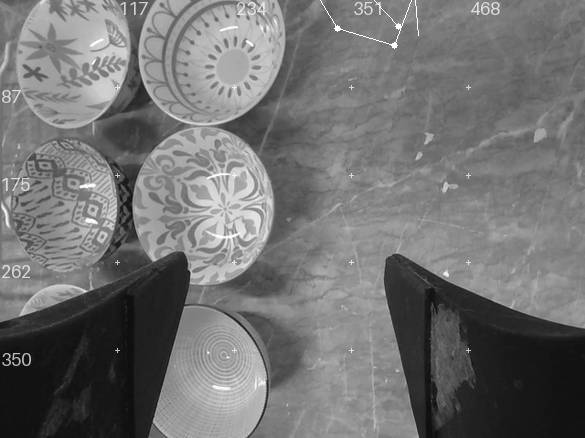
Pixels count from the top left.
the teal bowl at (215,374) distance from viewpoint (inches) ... 12.4
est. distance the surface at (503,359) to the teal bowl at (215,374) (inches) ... 11.6
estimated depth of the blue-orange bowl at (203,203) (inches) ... 12.6
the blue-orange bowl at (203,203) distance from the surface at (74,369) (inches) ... 10.1
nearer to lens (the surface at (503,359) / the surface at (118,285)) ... surface at (503,359)
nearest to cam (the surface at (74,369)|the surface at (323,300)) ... surface at (74,369)
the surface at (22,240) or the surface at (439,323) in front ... surface at (439,323)
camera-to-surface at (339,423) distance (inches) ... 11.8
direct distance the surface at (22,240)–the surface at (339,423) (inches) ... 12.6
